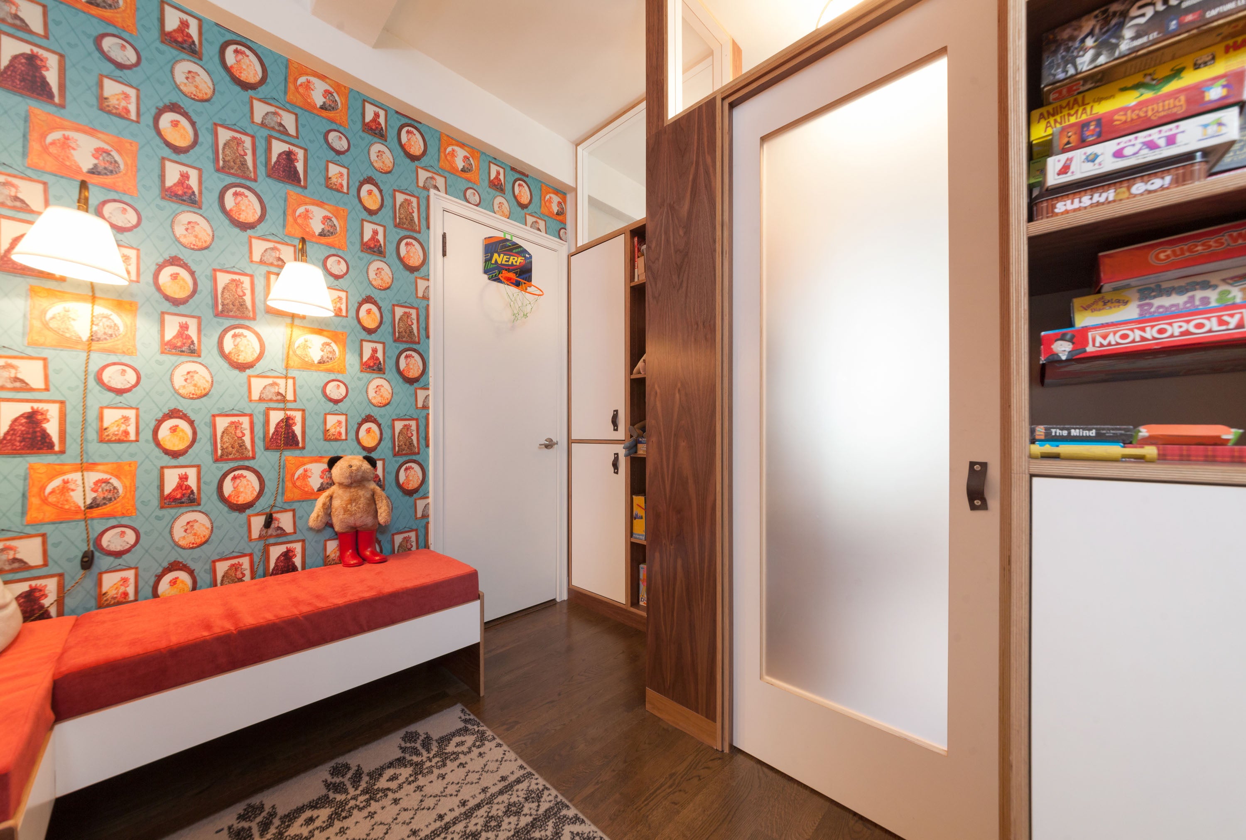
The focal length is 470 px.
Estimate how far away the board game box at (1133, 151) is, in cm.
79.2
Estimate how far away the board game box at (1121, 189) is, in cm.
81.9
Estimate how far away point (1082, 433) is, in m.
0.859
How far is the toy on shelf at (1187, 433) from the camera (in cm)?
77.6
